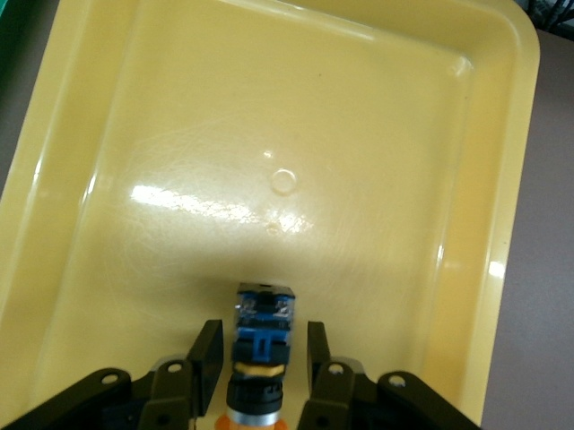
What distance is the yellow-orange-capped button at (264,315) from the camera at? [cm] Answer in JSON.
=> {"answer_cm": 17.0}
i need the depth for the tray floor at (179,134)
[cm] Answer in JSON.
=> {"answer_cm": 20.4}
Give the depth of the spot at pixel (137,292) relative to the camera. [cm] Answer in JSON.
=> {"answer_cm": 19.4}
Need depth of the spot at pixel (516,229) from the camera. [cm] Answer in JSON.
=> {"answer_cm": 23.1}
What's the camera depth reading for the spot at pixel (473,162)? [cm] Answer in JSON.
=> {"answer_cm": 21.7}
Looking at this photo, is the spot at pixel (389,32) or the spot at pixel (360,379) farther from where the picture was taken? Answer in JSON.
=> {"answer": "spot at pixel (389,32)"}
